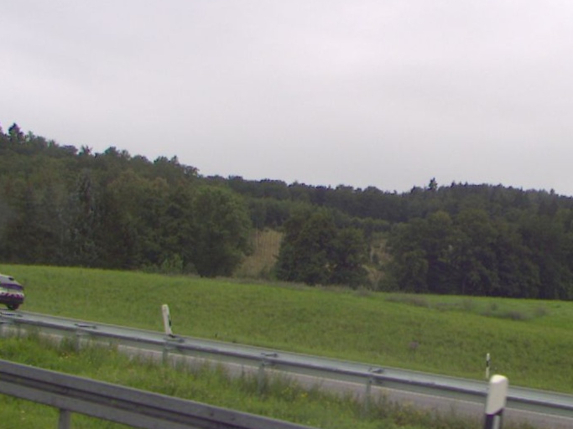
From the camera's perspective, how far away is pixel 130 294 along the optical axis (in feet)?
153

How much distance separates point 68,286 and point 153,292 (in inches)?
230

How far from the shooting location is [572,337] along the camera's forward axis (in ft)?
114

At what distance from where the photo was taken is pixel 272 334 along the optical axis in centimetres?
3851

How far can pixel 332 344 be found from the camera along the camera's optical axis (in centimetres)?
3660

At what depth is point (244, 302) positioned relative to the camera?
4365 cm

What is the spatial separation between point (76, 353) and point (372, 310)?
25792mm

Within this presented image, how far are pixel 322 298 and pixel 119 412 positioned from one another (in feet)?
119

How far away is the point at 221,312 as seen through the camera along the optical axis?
42478 millimetres

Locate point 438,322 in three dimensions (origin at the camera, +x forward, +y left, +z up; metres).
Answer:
(37.94, -7.10, -4.81)

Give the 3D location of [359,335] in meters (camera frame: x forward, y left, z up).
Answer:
(37.34, -3.34, -5.29)

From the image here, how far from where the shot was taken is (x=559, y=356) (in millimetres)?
32616

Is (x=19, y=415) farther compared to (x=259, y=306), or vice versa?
(x=259, y=306)

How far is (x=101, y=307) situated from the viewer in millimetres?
45390

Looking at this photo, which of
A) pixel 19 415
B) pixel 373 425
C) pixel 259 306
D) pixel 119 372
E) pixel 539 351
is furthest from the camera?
pixel 259 306

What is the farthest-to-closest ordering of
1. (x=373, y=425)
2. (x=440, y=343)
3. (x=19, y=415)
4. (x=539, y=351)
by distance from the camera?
(x=440, y=343) → (x=539, y=351) → (x=373, y=425) → (x=19, y=415)

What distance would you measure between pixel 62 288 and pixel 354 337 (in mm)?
19924

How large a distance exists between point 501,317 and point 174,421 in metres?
39.7

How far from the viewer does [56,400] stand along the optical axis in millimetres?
7562

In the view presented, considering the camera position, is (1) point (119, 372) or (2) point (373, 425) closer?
(2) point (373, 425)

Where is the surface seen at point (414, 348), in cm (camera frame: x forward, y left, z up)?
(3495, -552, -550)

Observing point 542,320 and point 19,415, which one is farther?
point 542,320

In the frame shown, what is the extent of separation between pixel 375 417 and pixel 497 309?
36.7 meters
